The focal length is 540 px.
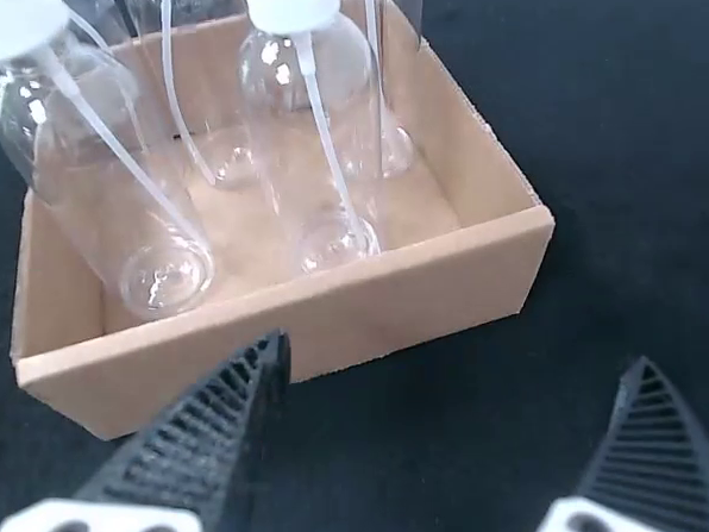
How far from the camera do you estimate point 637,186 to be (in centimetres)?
21.5

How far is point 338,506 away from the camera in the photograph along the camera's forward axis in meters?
0.163

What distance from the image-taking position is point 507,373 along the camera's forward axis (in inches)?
7.09

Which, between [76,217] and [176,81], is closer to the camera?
[76,217]

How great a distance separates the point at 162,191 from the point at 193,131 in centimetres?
8.2

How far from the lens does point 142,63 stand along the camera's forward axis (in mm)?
215

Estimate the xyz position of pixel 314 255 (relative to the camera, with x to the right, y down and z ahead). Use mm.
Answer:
(-15, -4, 206)

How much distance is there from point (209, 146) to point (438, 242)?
0.458 ft

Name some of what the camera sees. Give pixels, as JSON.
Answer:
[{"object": "clear bottles", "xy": [307, 139]}]

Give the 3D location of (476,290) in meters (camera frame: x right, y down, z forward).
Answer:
(0.038, 0.008, 0.171)

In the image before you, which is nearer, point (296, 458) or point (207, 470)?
point (207, 470)

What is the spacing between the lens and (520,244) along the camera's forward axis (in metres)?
0.158

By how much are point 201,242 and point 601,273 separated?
147 millimetres

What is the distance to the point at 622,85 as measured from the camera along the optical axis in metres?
0.247

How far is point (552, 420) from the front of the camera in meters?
0.171

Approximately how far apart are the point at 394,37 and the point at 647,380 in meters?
0.164

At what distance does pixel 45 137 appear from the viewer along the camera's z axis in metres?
0.145

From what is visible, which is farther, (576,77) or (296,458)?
(576,77)
